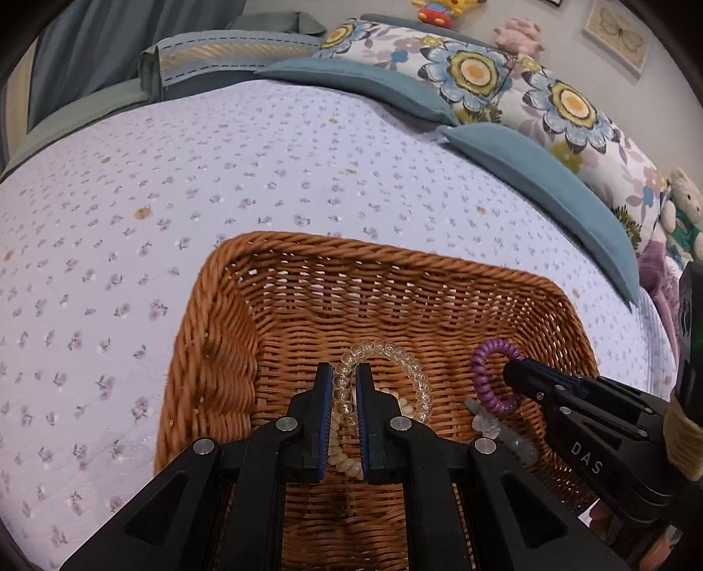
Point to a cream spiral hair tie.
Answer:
[344, 459]

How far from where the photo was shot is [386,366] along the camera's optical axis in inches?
6.72

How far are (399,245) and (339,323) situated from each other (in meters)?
0.125

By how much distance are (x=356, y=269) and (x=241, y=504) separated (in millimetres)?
141

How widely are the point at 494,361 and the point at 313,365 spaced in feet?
0.457

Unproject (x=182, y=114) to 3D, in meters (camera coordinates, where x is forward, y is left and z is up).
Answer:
(0.408, 0.359, 0.409)

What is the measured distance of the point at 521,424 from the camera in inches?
6.39

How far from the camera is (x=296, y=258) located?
0.156 m

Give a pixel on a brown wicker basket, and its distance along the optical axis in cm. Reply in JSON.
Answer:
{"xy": [229, 352], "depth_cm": 12.9}

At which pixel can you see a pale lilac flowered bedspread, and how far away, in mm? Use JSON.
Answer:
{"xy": [220, 176], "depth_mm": 277}

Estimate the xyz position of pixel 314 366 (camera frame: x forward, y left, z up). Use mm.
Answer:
(164, 20, -41)

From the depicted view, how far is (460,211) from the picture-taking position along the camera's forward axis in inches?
14.98

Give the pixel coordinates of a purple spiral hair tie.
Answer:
[483,374]

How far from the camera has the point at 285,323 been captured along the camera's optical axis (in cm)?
17.8

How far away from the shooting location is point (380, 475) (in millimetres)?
61

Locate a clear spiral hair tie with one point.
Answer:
(396, 356)

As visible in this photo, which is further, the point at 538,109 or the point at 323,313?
the point at 538,109

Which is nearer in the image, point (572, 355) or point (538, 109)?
point (572, 355)

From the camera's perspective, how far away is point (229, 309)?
0.445ft

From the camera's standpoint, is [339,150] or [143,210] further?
[339,150]

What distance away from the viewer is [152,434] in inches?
4.59

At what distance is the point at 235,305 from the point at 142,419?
9.6 cm

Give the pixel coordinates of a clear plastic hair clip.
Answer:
(492, 426)
